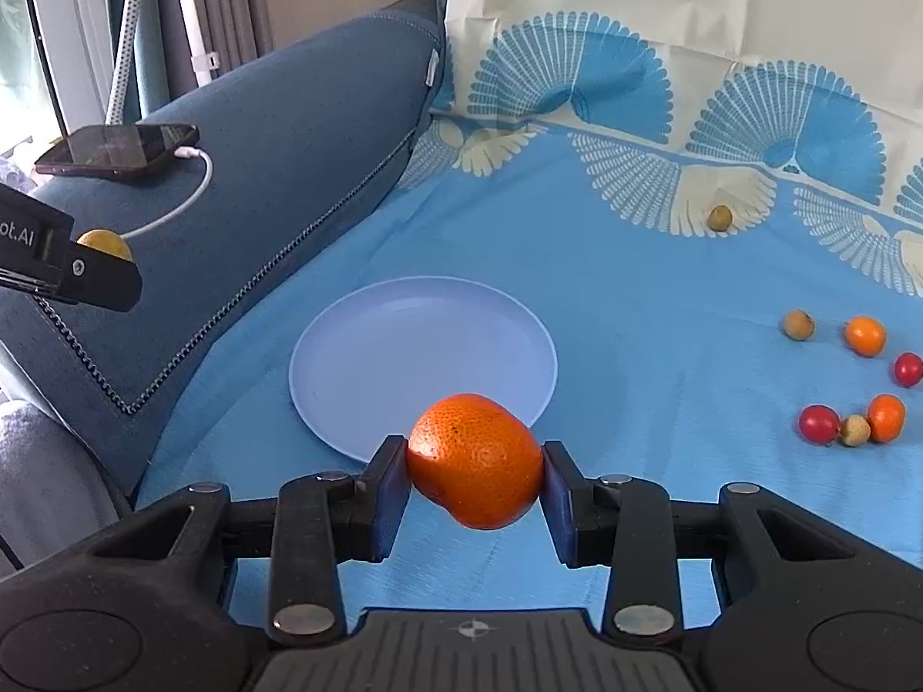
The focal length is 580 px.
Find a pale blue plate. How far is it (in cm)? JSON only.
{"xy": [394, 347], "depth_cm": 44.2}
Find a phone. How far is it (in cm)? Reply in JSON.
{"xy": [98, 149], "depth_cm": 37.9}
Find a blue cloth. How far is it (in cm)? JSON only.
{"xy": [684, 386], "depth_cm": 42.1}
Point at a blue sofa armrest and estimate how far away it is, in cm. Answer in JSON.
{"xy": [308, 132], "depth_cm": 50.6}
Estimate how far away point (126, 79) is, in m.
0.672
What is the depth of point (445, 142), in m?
0.709
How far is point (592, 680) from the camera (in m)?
0.048
